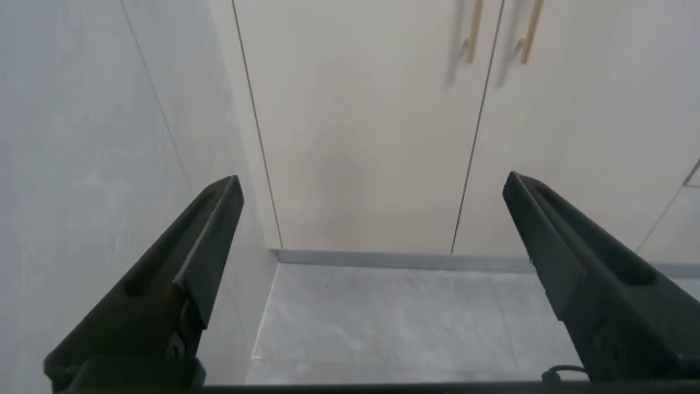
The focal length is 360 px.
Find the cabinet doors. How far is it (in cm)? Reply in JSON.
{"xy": [372, 120], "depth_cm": 63.6}
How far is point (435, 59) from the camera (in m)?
0.56
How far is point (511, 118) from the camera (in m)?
0.62
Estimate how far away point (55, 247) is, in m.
0.33
